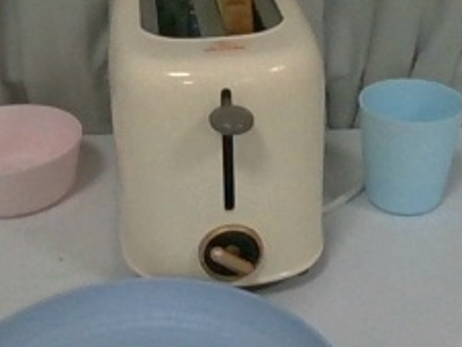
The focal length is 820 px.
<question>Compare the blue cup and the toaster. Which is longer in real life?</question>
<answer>toaster</answer>
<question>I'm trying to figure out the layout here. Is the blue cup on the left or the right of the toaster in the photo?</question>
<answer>right</answer>
